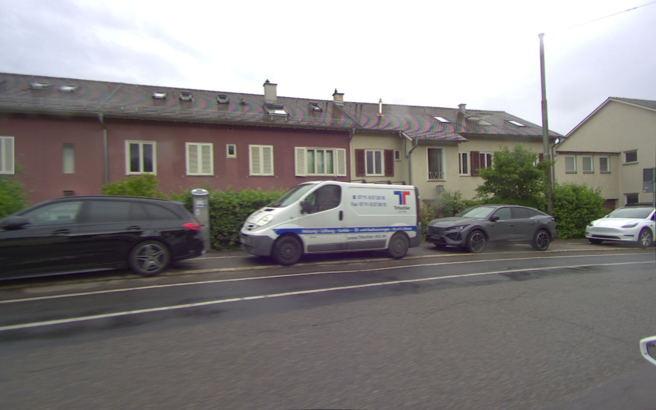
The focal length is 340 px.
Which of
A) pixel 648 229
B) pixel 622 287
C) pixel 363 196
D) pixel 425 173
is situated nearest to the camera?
pixel 622 287

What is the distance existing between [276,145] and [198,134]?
3.68 m

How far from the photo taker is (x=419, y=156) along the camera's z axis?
18.3 meters

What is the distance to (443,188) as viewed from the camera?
15.2 m

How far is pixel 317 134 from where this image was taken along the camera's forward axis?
17763mm

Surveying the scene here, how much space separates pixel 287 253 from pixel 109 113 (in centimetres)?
1140

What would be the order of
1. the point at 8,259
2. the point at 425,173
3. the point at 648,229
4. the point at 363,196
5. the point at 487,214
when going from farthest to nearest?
the point at 425,173 > the point at 648,229 > the point at 487,214 > the point at 363,196 > the point at 8,259

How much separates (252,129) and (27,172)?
30.0 ft

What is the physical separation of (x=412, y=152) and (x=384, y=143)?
1741 millimetres

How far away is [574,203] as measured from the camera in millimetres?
16245

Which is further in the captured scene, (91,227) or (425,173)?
(425,173)

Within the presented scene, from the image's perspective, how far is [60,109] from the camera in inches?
525

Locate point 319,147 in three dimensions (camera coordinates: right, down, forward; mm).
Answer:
(-570, -3039, 17796)

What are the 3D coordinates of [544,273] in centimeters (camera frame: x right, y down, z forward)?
(468, 139, 735)

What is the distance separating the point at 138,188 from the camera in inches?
384

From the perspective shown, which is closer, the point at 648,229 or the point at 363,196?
the point at 363,196

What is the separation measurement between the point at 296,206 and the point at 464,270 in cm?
398

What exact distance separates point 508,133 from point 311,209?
59.7ft

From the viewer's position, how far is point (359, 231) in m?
8.42

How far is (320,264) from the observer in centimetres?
790

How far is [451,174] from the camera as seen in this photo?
18.8 metres

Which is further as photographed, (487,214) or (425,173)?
(425,173)

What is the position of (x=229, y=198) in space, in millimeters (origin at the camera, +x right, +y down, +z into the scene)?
(-3045, -252, 10169)
